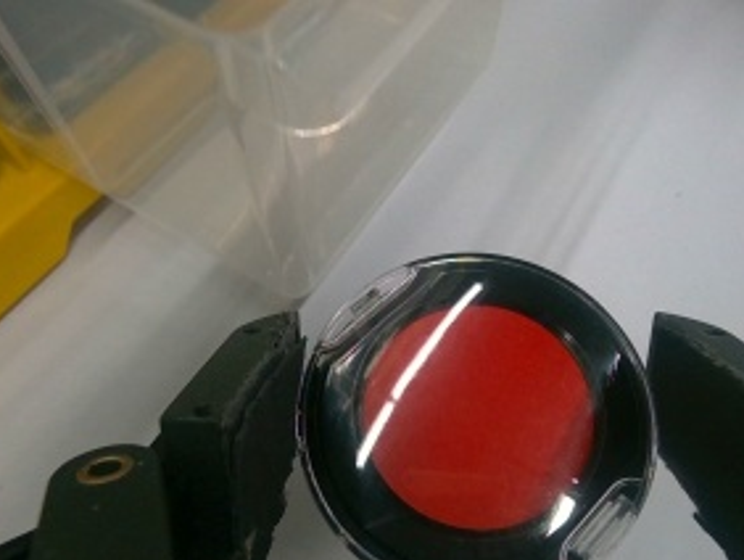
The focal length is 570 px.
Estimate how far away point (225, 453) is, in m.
0.066
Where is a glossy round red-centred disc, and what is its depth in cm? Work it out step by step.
Location: (476, 421)
Opposite edges: (397, 337), (558, 497)
Span in the image = sqrt((558 - 397)**2 + (497 - 337)**2) = 227 px
Real span ~ 3.4 cm
Depth = focal length * real span / span in the image = 570 * 3.4 / 227 = 8.5 cm
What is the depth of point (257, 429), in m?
0.074
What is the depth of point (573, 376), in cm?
8.9
